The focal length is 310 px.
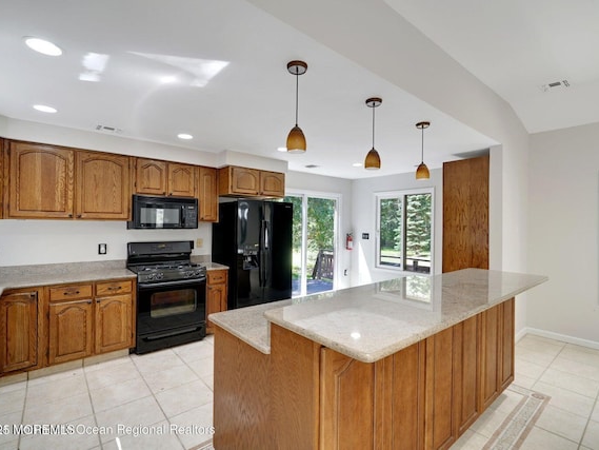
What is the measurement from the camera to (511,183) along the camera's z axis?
3589mm

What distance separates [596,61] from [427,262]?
11.0ft

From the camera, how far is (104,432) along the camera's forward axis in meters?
2.19

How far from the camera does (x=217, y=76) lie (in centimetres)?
206

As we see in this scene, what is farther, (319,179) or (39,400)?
(319,179)

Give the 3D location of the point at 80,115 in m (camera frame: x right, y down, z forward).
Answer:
(-1.99, -1.00, 2.84)

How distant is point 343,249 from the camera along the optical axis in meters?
6.40

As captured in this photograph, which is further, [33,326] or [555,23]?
[33,326]

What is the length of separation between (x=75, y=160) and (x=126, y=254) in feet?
3.92

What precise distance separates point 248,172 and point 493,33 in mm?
2964

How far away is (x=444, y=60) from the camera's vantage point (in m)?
2.48

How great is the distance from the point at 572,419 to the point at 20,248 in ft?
17.2

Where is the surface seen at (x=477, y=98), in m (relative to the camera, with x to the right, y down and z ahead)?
(1.76, -1.25, 2.97)

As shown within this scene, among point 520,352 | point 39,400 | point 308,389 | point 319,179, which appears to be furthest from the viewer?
point 319,179

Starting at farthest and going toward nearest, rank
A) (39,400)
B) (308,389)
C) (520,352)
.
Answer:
(520,352)
(39,400)
(308,389)

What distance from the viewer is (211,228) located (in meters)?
4.51

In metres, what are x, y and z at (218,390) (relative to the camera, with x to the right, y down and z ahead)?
(-0.50, 1.01, 1.89)

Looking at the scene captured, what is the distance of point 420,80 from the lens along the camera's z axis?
2.25 meters

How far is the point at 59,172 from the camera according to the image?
3189 mm

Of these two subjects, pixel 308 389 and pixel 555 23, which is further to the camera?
pixel 555 23

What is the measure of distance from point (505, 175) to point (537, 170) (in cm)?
98

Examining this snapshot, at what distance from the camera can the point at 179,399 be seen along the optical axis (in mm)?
2594

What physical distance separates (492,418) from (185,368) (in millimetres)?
2753
